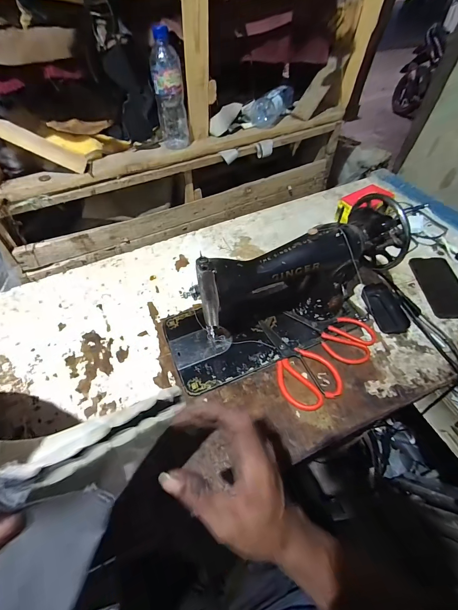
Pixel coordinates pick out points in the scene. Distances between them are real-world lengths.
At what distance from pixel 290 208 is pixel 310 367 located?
475mm

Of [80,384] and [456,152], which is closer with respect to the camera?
[80,384]

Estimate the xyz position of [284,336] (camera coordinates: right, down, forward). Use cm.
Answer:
(11.0, 6.3, 58.1)

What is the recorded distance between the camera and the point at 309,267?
1.544 ft

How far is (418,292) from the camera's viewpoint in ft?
2.039

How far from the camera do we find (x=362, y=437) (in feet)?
2.832

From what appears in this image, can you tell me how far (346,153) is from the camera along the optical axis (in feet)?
3.831

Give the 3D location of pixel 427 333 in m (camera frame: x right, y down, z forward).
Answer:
(0.377, 0.054, 0.563)

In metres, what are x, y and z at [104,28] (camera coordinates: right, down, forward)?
(-0.245, -0.543, 0.562)

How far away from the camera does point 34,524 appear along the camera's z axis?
203 mm

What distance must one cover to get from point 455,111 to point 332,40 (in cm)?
37.7

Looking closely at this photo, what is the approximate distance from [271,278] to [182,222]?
48.8 cm

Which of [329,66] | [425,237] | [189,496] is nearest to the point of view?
[189,496]

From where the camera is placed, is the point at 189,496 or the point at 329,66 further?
the point at 329,66

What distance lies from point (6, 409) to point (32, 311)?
0.218m

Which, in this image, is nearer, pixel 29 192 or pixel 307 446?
pixel 307 446

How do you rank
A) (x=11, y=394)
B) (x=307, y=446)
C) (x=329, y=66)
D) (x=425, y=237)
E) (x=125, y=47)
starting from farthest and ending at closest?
(x=329, y=66) → (x=425, y=237) → (x=125, y=47) → (x=11, y=394) → (x=307, y=446)

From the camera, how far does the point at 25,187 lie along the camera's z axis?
0.620m

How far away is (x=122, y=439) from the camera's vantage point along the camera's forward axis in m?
0.257

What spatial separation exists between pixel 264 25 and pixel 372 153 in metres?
0.568

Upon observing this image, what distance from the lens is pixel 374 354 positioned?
537 mm

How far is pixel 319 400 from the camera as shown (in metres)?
0.483

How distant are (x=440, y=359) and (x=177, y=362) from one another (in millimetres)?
473
